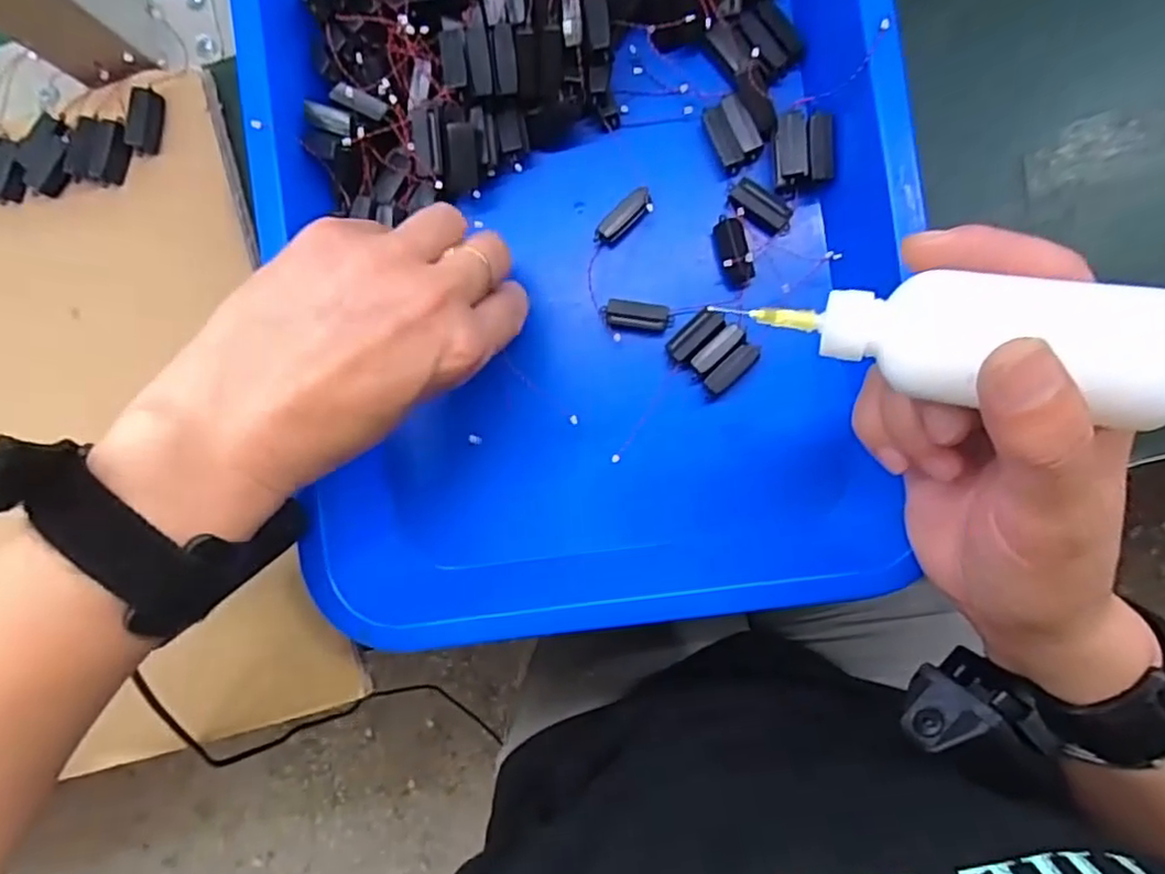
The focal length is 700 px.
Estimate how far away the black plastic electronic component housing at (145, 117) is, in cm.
33.6
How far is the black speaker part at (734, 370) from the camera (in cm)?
31.3
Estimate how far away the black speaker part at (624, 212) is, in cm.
32.2
